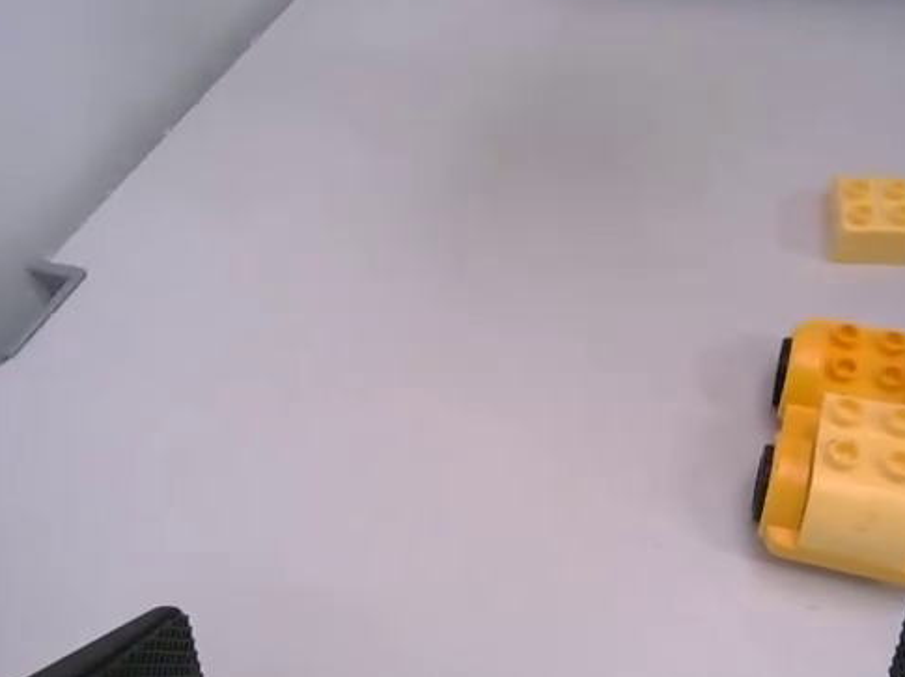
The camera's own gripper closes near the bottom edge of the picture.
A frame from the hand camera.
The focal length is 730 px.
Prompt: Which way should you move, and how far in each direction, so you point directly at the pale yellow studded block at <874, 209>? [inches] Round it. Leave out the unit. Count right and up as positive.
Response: (+6, +0)

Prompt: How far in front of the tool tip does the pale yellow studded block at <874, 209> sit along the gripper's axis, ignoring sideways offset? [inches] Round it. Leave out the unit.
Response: 9

